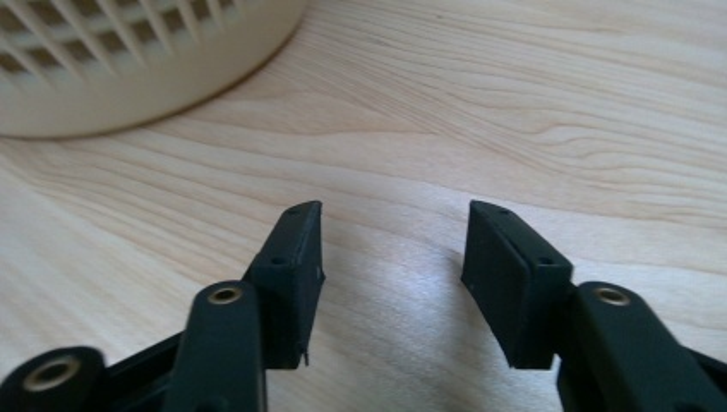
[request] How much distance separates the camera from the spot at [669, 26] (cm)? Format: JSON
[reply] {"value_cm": 17.1}
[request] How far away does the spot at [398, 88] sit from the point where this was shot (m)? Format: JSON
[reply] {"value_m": 0.153}
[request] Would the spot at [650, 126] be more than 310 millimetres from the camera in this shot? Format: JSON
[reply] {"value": false}
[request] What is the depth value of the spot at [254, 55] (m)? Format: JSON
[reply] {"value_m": 0.149}
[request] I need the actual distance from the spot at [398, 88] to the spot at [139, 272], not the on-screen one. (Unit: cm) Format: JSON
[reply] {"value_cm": 11.4}
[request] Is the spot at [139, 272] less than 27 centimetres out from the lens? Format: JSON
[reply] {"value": true}
